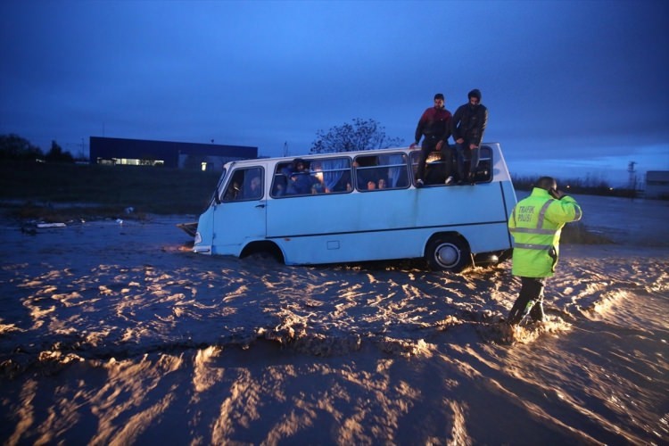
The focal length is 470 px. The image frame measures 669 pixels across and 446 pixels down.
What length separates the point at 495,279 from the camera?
8781 mm

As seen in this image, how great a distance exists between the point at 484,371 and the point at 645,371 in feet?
5.81

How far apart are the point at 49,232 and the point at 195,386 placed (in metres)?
12.8

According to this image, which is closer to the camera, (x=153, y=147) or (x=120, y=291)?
(x=120, y=291)

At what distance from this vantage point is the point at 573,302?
7.24 meters

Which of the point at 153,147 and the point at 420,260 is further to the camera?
the point at 153,147

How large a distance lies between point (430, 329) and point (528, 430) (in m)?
1.98

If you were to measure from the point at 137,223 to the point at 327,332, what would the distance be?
50.9ft

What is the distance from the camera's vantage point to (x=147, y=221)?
19688mm

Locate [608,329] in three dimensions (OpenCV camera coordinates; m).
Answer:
(3.53, 1.37, 6.05)

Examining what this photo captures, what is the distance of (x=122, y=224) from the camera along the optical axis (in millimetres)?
17688

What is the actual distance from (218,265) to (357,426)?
551cm

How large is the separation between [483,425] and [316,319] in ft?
8.18

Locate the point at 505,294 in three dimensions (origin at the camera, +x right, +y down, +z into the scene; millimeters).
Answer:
(2755, 1158, 7582)

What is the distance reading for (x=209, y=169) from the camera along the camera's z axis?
47875 millimetres

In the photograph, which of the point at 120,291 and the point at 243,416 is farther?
the point at 120,291

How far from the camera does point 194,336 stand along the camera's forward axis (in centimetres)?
482

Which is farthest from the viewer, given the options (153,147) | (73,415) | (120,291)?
(153,147)

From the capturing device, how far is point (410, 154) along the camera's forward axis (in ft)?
29.7

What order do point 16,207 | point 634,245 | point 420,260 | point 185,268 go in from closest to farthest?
point 185,268, point 420,260, point 634,245, point 16,207

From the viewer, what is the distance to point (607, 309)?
7.01 m

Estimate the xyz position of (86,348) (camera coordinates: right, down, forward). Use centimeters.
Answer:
(-228, 116, 434)

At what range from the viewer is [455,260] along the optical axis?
8992mm
